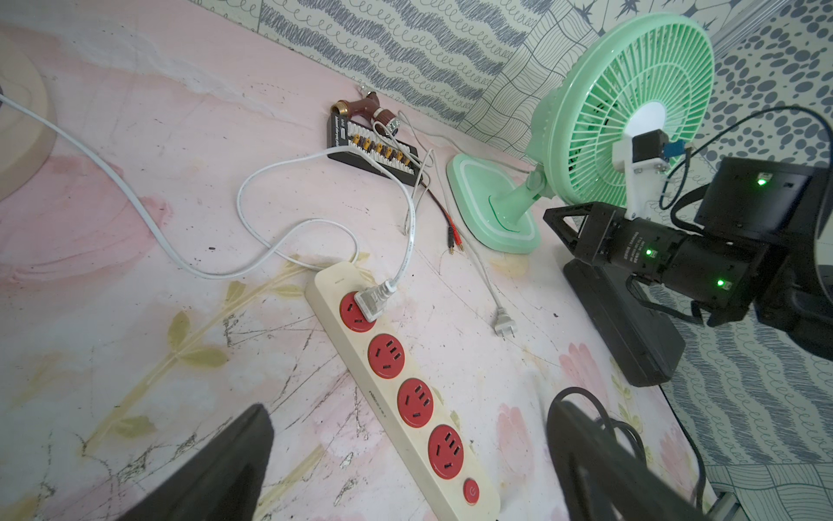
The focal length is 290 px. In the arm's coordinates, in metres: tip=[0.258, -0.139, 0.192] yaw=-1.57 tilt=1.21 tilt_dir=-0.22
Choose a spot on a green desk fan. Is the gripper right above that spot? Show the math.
Green desk fan: pixel (634, 87)
Where the gripper would land: (289, 468)
Offset right in the picture ≈ 0.234 m
Offset up in the picture ≈ 0.318 m
Picture right, in the arm's axes = (cos(yaw), sin(yaw)) = (cos(-1.57), sin(-1.57)) = (0.001, -1.000)
Picture up, in the arm's axes = (-sin(yaw), cos(yaw)) = (1.000, 0.001)
Move = offset right × picture right + offset up × picture up = 0.234 × (0.001, -1.000) + 0.318 × (1.000, 0.001) = (0.318, -0.234) m
Target = tip + move = (0.258, -0.139) + (0.318, -0.234) = (0.576, -0.373) m
Length of the move = √(0.318² + (-0.234)²) = 0.395 m
Lined up (within 0.02 m)? 0.395 ≥ 0.02, so no
